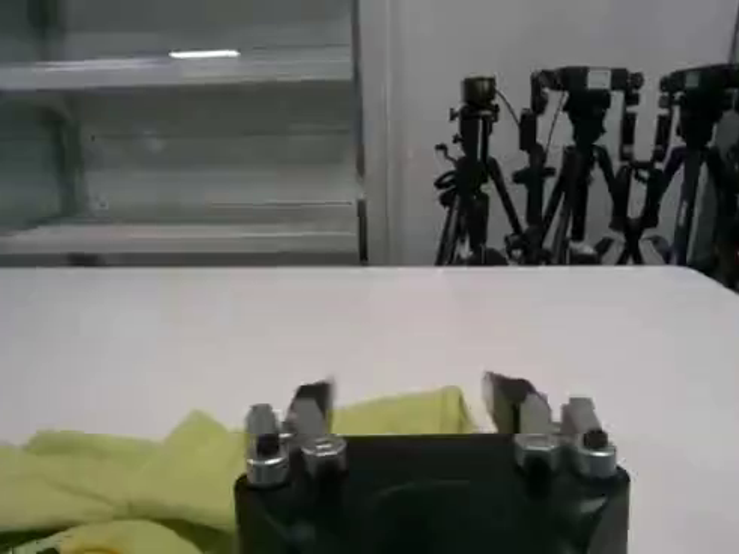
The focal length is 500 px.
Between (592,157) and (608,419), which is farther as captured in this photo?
(592,157)

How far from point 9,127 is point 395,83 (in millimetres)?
1039

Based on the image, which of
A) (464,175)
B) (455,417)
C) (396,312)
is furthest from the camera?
(464,175)

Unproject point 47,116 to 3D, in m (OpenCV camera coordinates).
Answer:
(-0.897, -0.447, 1.455)

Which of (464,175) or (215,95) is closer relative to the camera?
(464,175)

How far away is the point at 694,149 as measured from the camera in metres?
1.129

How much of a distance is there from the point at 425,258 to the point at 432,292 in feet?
3.648

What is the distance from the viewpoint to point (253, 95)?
142.5cm

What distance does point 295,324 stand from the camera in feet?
1.604

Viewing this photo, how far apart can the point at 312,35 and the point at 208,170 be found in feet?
1.596

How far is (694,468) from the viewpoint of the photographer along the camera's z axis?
0.858 ft

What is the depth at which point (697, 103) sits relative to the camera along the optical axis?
110.4 cm

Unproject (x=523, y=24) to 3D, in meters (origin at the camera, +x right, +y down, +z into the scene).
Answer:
(0.462, -0.756, 1.475)

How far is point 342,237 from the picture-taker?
1088 millimetres

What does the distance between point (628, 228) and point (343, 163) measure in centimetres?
79.4

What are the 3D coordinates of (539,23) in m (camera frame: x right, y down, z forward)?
(0.512, -0.760, 1.470)

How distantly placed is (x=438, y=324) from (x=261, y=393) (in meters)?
0.183

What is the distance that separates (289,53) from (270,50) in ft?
0.191

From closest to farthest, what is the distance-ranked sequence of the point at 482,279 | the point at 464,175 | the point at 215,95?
the point at 482,279 → the point at 464,175 → the point at 215,95

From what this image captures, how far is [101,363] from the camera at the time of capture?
0.426m

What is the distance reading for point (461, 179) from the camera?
1146 mm

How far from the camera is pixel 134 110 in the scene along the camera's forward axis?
1478mm

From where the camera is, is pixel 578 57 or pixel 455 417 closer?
pixel 455 417
